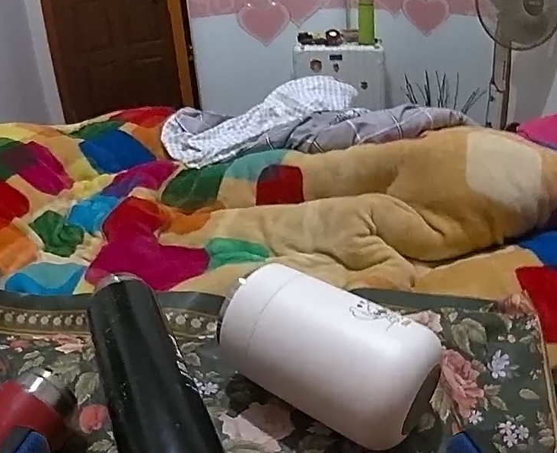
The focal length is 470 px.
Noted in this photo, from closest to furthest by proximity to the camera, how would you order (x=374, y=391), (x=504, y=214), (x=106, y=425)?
(x=374, y=391)
(x=106, y=425)
(x=504, y=214)

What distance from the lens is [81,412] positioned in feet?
1.036

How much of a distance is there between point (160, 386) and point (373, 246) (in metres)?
0.411

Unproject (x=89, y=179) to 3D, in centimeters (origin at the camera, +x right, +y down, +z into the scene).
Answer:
(-39.2, -10.8, 93.3)

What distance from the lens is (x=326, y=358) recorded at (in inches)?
10.29

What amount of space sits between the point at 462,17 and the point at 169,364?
218.6cm

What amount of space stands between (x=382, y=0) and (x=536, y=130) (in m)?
1.053

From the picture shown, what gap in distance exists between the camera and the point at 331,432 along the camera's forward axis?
29.3 centimetres

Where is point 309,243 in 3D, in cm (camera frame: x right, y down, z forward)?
(4.3, 2.3, 66.5)

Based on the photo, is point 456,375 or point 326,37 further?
point 326,37

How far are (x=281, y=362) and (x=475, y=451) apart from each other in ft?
0.615

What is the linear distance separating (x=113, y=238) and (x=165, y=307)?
7.17 inches

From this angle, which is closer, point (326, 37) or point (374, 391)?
point (374, 391)

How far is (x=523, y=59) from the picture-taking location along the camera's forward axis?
1.906 metres

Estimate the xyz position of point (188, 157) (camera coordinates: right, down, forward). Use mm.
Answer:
(-190, -151, 990)

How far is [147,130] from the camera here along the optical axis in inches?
41.68

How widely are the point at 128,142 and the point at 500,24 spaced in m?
1.374

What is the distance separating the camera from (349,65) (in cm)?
174.5

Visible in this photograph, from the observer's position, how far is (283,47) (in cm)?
204.2

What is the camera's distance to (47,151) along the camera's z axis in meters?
0.915

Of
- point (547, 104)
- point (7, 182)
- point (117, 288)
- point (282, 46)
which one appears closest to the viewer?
point (117, 288)

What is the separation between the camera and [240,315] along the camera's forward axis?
0.298m

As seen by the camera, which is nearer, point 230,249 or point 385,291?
point 385,291
